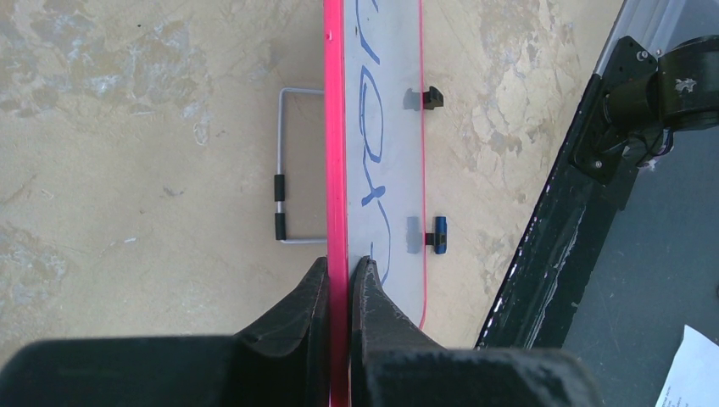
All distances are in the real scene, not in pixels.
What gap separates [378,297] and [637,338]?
56.2 cm

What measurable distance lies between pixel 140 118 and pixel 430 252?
314 millimetres

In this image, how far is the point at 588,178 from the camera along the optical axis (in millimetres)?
469

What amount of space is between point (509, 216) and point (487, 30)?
0.225 metres

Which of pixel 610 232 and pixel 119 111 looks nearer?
pixel 119 111

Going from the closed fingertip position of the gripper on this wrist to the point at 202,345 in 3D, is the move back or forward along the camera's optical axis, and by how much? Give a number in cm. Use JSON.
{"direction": "back", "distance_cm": 11.5}

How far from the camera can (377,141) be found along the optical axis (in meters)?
0.172

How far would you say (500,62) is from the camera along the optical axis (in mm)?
437

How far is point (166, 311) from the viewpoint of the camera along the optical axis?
0.327 meters

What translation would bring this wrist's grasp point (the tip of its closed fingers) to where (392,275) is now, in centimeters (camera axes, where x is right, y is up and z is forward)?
(2.3, -1.5, 5.6)

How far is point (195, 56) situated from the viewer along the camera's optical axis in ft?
1.099

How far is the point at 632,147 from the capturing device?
484 mm

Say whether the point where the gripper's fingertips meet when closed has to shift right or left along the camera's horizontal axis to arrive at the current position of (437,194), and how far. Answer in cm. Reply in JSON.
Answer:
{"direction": "right", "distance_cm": 9.0}

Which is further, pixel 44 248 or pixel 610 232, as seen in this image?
pixel 610 232

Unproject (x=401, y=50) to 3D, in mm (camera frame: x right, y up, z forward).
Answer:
(25, 107, 248)

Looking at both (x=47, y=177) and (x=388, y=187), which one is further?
(x=47, y=177)

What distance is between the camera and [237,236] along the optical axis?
13.62 inches

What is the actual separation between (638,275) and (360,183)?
0.530 meters

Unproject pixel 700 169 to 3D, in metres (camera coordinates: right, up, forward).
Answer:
(0.497, 0.056, 0.534)

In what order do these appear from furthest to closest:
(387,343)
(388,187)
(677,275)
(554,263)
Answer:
1. (677,275)
2. (554,263)
3. (388,187)
4. (387,343)

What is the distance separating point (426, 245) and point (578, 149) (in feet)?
0.793

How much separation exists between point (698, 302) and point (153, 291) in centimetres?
71.5

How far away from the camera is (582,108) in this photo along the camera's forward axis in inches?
18.56

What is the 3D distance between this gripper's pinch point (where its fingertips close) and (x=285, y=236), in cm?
22.1

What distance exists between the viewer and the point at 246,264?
1.142ft

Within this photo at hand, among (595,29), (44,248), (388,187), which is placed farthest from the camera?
(595,29)

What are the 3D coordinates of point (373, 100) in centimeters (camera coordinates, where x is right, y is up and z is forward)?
(0.4, 4.8, 16.5)
